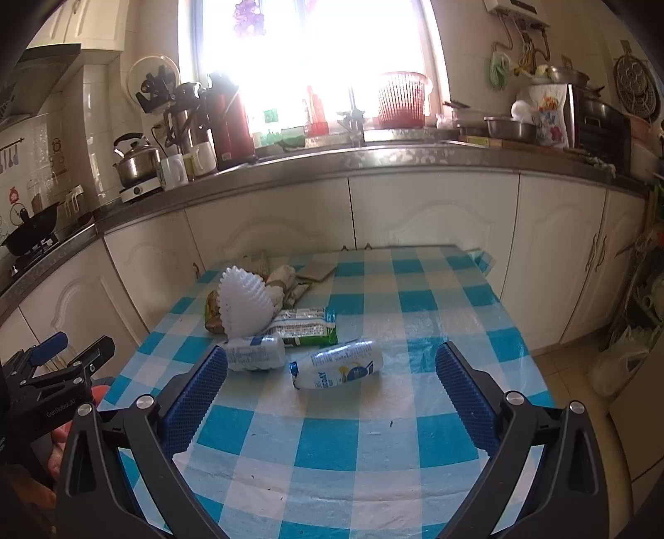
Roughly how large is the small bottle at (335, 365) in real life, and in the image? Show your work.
True size ≈ 9.3 cm
Edge pixels: (292, 379), (381, 352)
Apparent size = √((381 - 292)² + (379 - 352)²) = 93 px
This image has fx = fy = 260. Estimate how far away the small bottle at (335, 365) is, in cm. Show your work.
Depth = focal length · true size / apparent size = 260 · 9.3 / 93 = 26.0 cm
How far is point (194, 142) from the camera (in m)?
0.771
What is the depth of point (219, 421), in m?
0.221
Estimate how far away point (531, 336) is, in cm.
68.0
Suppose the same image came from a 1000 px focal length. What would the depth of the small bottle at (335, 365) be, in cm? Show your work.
Depth = focal length · true size / apparent size = 1000 · 9.3 / 93 = 100.0 cm
